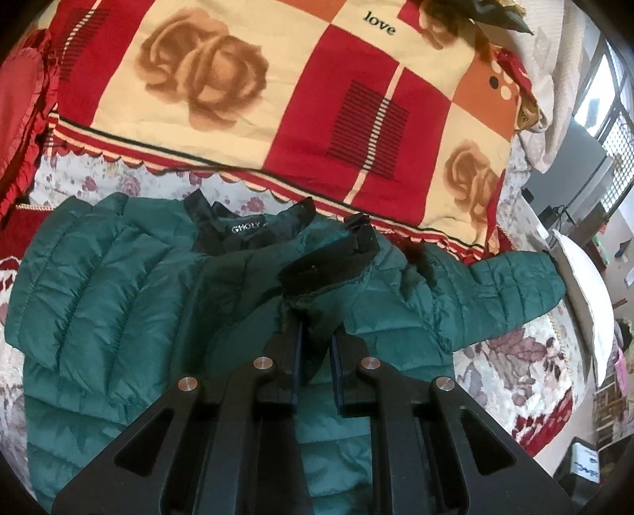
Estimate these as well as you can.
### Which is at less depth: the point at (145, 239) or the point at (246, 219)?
Should be the point at (145, 239).

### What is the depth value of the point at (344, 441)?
Roughly 145 millimetres from the viewpoint.

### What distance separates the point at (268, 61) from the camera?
It's about 236 millimetres away.

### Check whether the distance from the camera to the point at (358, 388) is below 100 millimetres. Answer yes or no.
Yes

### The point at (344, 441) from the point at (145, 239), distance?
Best guess: 265 millimetres.

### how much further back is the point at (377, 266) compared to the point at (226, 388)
by 232 millimetres

